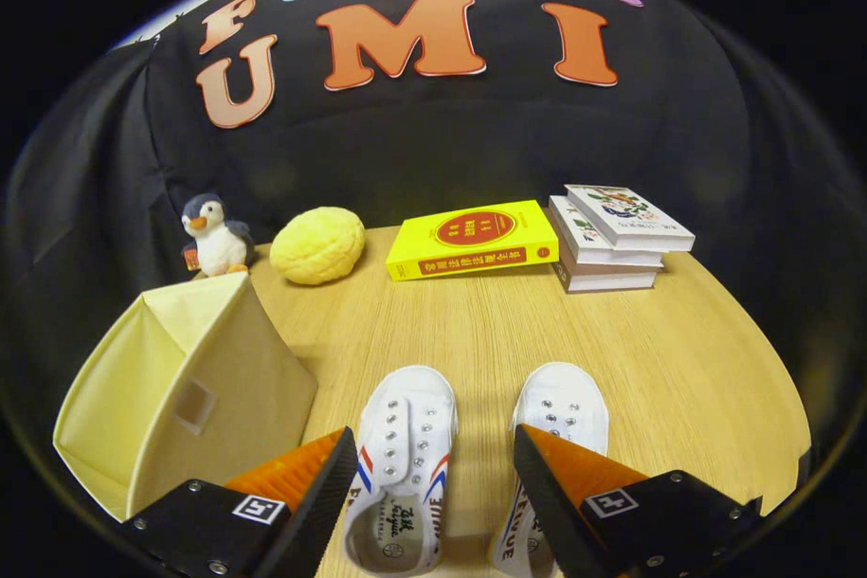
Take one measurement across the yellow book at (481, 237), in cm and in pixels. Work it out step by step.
True span ≈ 25.9 cm
Edges: (390, 249), (554, 229)
Apparent span = √((554 - 390)² + (249 - 229)²) = 165 px
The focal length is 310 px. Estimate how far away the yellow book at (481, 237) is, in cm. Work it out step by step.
Distance = focal length × true span / apparent span = 310 × 25.9 / 165 = 48.7 cm
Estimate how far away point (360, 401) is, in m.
0.303
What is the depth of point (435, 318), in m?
0.396
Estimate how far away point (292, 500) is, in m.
0.075
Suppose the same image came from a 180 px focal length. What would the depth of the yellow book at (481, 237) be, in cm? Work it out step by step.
Distance = focal length × true span / apparent span = 180 × 25.9 / 165 = 28.3 cm
